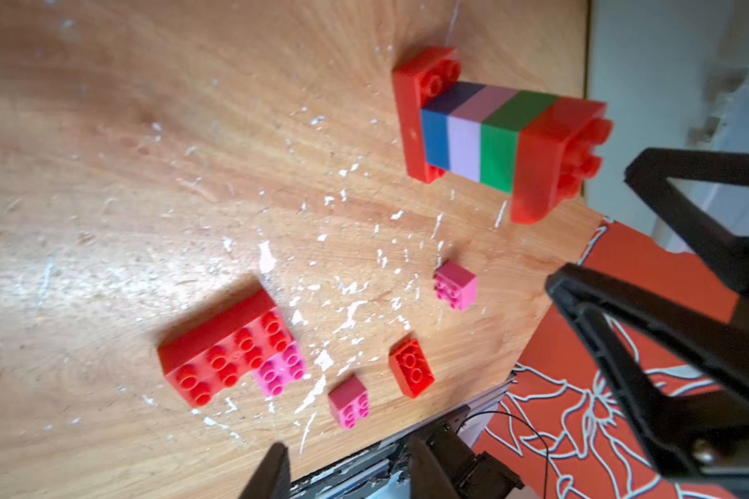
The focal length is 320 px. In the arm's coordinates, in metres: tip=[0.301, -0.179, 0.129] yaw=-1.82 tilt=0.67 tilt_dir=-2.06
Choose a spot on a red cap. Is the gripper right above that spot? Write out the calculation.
Red cap: pixel (544, 158)
Going straight down, the gripper lands at: (215, 277)
Error right in the picture ≈ 0.120 m
Error up in the picture ≈ 0.057 m
Picture right, in the arm's axes = (cos(yaw), sin(yaw)) = (cos(-1.82), sin(-1.82)) = (-0.247, -0.969)
Picture up, in the arm's axes = (-sin(yaw), cos(yaw)) = (0.969, -0.247)
Move = error right × picture right + error up × picture up = 0.120 × (-0.247, -0.969) + 0.057 × (0.969, -0.247) = (0.026, -0.130) m
Goal = tip + move = (0.301, -0.179) + (0.026, -0.130) = (0.327, -0.309) m
Distance to move = √(0.026² + (-0.130)²) = 0.133 m
Lined up (within 0.02 m)? 0.133 ≥ 0.02, so no
